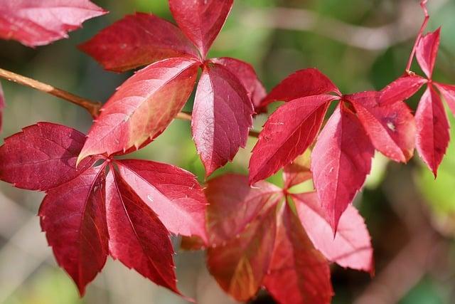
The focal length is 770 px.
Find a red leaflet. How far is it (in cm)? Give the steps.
Pixel: (78, 226)
Opposite edges: (72, 161), (81, 294)
Span in the image = √((81 − 72)² + (294 − 161)²) = 133 px
Physical span ≈ 6.8 cm
Depth = focal length × physical span / span in the image = 770 × 6.8 / 133 = 39.4 cm
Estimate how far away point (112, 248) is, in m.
0.407
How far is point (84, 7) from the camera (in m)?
0.379
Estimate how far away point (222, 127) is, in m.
0.400
